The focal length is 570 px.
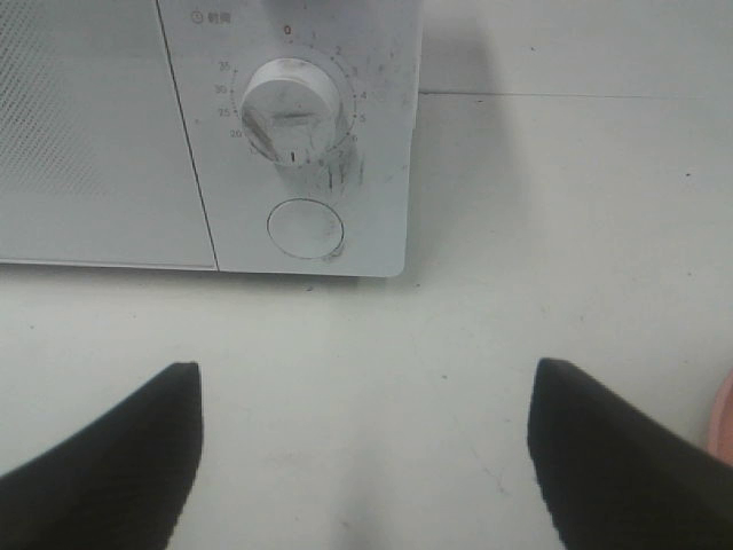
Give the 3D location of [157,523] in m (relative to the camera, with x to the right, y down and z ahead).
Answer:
(-0.035, 0.045, 0.096)

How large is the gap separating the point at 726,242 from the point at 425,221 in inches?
6.77

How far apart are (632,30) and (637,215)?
1.109ft

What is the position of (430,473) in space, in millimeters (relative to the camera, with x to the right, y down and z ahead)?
(24, 85, 221)

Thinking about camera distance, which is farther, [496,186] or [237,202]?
[496,186]

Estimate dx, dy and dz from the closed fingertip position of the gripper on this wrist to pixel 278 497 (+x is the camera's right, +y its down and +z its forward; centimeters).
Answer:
(-3.3, 6.0, 9.4)

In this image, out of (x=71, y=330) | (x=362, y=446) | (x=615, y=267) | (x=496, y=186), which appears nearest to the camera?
(x=362, y=446)

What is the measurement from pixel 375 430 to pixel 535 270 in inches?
5.20

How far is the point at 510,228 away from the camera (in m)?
0.341

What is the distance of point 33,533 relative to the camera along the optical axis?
0.202ft

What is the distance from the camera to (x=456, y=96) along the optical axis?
47.7cm

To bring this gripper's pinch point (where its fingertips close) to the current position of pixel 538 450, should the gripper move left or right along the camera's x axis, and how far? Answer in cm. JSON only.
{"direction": "right", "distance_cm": 3.5}

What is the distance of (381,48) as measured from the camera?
20.9 cm

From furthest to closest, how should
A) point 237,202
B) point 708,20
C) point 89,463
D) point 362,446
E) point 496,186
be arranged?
point 708,20 > point 496,186 > point 237,202 > point 362,446 > point 89,463

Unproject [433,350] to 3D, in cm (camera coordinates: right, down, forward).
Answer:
(3.1, 4.6, 26.9)

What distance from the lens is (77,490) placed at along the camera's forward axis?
0.234 feet

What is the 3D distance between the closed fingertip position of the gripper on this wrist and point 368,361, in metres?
0.145

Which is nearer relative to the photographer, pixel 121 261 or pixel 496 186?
pixel 121 261

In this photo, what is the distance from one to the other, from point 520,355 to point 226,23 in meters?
0.187

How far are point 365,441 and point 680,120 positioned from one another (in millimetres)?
370

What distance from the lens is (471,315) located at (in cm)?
28.5

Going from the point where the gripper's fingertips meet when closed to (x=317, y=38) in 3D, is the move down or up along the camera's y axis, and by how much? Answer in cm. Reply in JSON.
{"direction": "up", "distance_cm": 10.9}

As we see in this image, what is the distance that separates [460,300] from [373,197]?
0.259 ft

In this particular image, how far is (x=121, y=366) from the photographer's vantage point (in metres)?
0.263

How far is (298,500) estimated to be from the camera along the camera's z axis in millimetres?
214

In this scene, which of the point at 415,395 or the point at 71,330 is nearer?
the point at 415,395

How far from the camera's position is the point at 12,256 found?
0.290m
